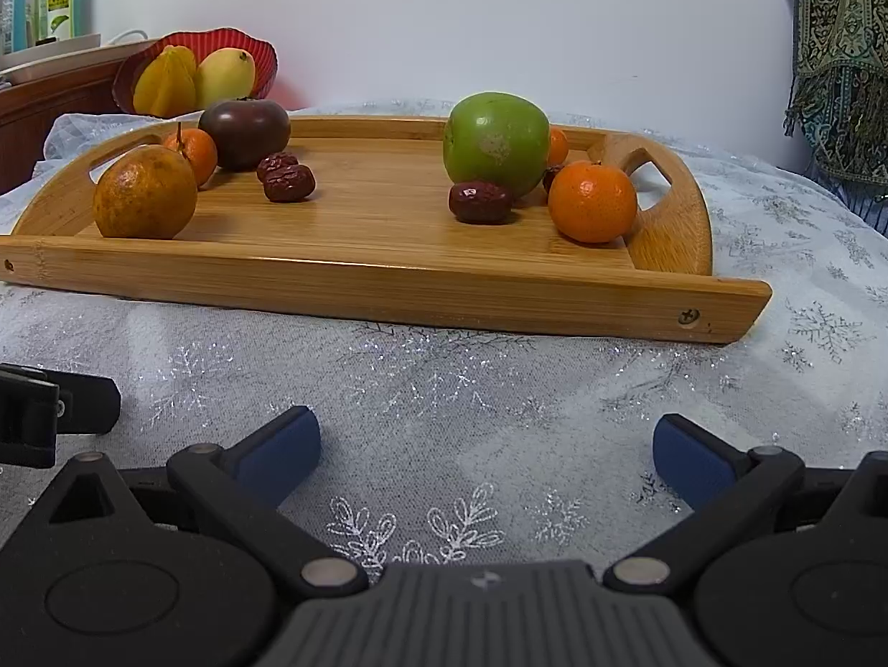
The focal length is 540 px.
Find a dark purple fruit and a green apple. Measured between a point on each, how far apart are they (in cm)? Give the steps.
Dark purple fruit: pixel (476, 202), depth ≈ 25.2 cm
Green apple: pixel (495, 137), depth ≈ 25.3 cm
Difference in the image plane ≈ 3.4 cm
Depth difference = 25.3 − 25.2 = 0.1 cm
Distance = √(difference in the image plane² + depth difference²) = √(3.4² + 0.1²) = 3.4 cm
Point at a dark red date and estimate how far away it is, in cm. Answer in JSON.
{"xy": [292, 182], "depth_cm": 27.1}
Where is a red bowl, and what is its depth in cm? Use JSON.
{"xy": [128, 72], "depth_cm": 53.3}
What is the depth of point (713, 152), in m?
0.539
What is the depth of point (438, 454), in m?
0.149
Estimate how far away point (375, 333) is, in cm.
19.0
